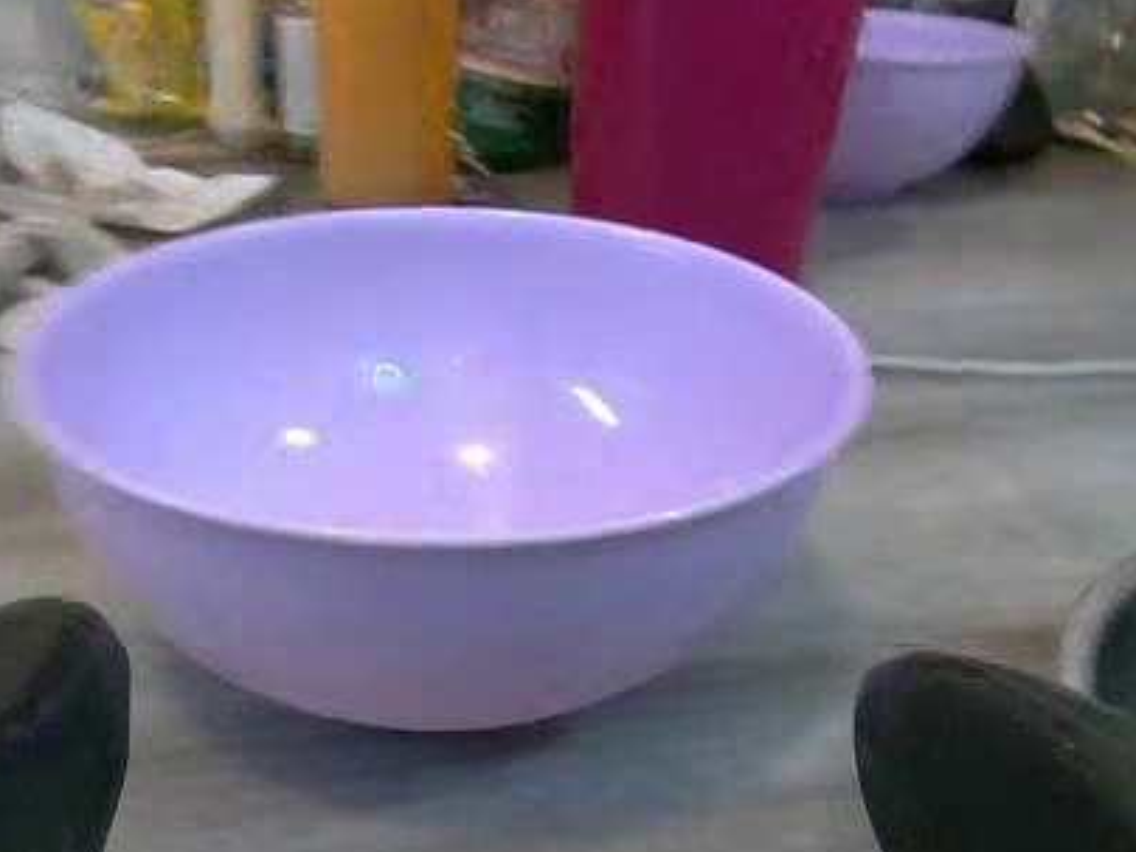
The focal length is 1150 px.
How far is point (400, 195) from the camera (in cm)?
40.2
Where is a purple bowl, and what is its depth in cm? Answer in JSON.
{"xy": [437, 445], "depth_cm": 23.9}
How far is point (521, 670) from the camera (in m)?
0.16
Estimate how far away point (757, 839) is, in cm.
17.9
